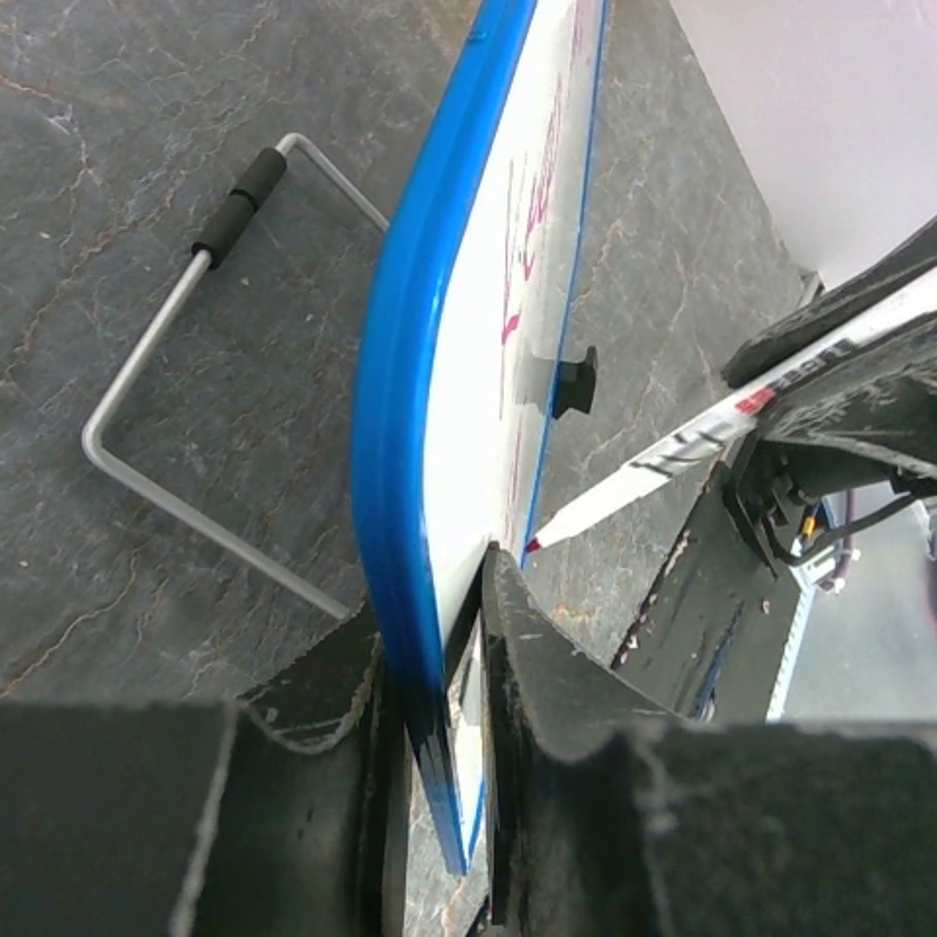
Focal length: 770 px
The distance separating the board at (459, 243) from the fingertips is 9 centimeters.
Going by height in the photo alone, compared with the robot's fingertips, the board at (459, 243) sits higher.
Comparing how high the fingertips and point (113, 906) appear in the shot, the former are higher.
